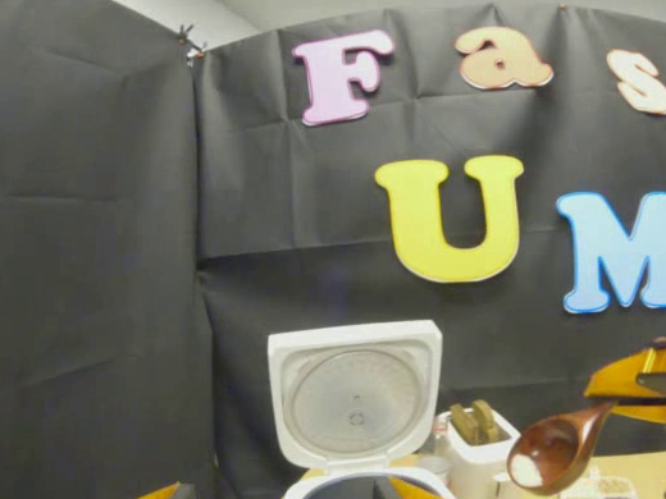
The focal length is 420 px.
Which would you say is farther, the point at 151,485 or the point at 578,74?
the point at 578,74

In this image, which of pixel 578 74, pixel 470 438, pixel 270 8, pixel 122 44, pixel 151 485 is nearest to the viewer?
pixel 470 438

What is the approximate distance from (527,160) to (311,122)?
1.973 ft

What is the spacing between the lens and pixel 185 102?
1.218 metres

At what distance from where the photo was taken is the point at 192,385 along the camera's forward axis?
100.3 cm

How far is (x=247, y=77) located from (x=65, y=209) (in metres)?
0.787

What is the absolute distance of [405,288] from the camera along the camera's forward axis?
1.001m

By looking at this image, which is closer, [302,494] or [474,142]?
[302,494]

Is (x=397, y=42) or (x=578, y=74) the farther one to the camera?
(x=397, y=42)

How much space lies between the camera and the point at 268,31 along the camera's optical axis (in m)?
1.264

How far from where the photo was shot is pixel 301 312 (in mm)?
1065

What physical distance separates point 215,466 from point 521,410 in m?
0.879

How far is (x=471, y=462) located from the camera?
575 millimetres

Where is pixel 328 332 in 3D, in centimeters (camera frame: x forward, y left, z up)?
(57.0, 0.5, -13.2)

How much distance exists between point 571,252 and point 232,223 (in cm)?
91.9

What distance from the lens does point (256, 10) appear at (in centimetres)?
274.6

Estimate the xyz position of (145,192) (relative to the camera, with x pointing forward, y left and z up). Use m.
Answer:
(1.000, 0.489, 0.188)

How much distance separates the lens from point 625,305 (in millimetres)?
820

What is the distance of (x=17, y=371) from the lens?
1.861 feet

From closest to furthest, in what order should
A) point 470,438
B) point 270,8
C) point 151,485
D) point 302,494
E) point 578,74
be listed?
1. point 302,494
2. point 470,438
3. point 151,485
4. point 578,74
5. point 270,8

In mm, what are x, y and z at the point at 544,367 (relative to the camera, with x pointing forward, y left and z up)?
(876, -534, -304)

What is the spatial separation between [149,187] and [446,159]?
77.9cm

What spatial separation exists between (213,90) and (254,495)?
5.026 ft
